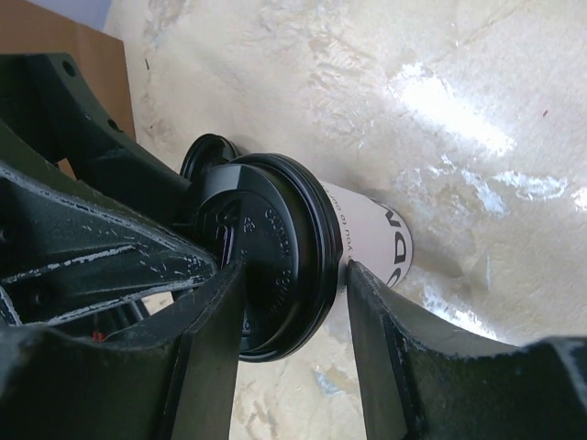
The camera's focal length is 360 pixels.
distance gripper fingertips→the black lid at (x=260, y=210)? -> About 1.2 in
